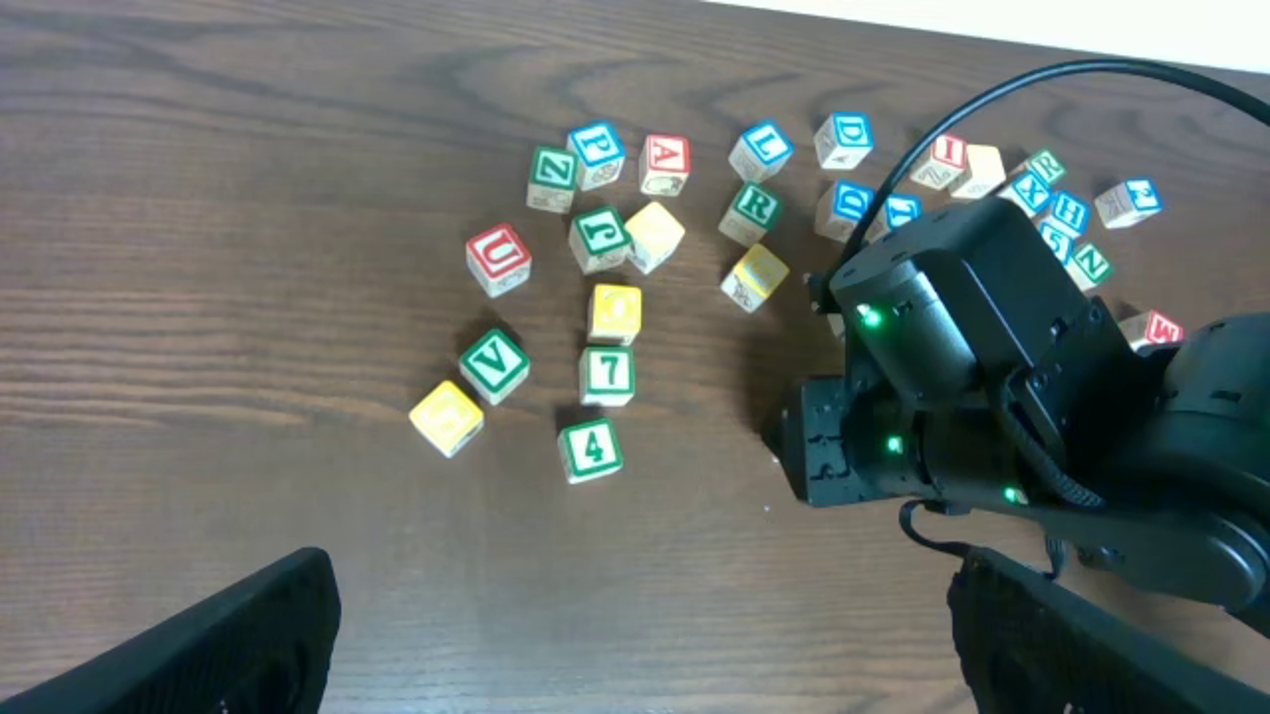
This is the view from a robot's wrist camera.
1. Looking at the picture, what's the actual width of the wooden block seen at (447, 417)? A rough figure will do.
3 cm
2. Please tell me the depth of the yellow block seen at (616, 300) as seen from the camera. A rough figure will do.
41 cm
3. What's the depth of the wooden block seen at (447, 417) in this frame? A rough figure will do.
36 cm
